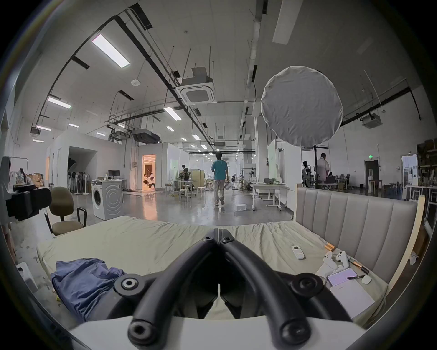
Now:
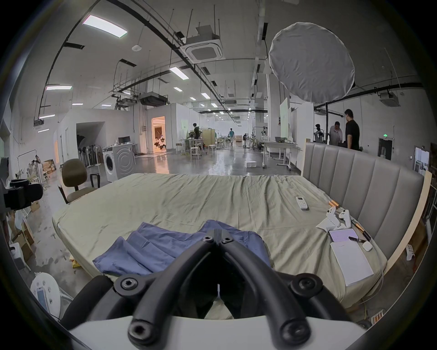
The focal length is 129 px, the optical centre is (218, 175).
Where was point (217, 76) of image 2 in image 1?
[208, 118]
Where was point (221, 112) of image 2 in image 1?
[210, 153]
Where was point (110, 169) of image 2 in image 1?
[98, 203]
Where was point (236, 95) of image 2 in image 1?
[225, 137]
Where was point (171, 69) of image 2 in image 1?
[165, 108]
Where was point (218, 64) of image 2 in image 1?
[209, 106]
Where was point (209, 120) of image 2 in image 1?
[198, 161]
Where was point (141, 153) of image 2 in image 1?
[130, 189]
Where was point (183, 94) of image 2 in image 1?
[174, 134]
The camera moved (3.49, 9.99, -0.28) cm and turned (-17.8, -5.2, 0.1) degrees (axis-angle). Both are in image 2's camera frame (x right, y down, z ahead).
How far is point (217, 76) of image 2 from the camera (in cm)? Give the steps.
In image 1: (208, 118)
Lens distortion: too large to triangulate
Estimated depth ~ 657.6 cm
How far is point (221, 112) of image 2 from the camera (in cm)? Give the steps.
In image 1: (210, 153)
Lens distortion: too large to triangulate
Estimated depth ~ 752.1 cm
